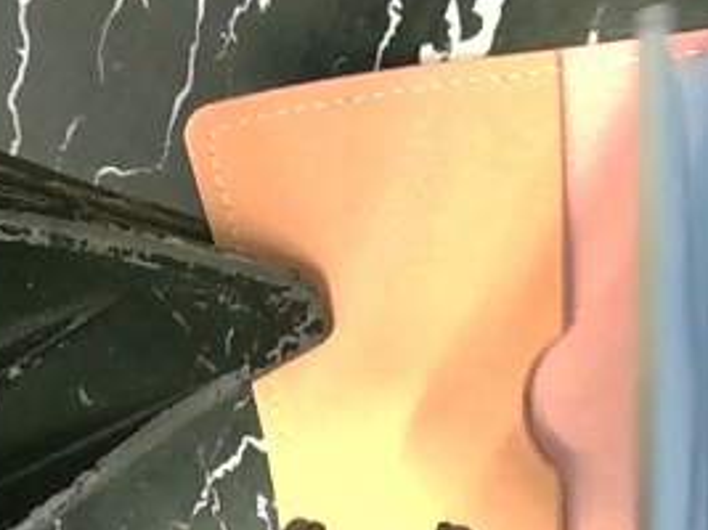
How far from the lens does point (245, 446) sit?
20.4 centimetres

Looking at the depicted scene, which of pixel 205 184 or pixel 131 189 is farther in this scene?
pixel 131 189

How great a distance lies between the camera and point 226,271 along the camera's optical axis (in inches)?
6.42

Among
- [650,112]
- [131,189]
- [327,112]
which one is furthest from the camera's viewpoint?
[131,189]

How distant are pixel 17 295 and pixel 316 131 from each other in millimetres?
52

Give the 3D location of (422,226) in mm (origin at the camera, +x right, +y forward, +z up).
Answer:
(11, 167, 6)

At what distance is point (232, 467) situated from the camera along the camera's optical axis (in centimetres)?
20.6

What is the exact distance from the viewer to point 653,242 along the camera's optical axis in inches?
5.93

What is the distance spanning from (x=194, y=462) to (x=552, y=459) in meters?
0.08

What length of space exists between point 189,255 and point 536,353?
0.06 m

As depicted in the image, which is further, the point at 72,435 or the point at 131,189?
the point at 131,189

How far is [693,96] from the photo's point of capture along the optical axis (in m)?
0.15

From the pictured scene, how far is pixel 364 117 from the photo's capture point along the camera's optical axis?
0.17m

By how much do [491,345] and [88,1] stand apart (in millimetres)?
109

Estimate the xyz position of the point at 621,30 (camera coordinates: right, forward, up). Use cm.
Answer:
(3.9, 15.4, 3.3)

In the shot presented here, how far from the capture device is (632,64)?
0.490 ft

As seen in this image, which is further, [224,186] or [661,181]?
[224,186]

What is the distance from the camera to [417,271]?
169 mm

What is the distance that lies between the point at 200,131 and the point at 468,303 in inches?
1.98

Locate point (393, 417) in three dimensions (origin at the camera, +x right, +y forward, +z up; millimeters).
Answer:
(7, 176, -26)

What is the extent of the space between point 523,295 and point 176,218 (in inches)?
2.24

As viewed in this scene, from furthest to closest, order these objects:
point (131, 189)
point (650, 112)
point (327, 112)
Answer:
point (131, 189), point (327, 112), point (650, 112)

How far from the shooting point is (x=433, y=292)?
16.8 cm
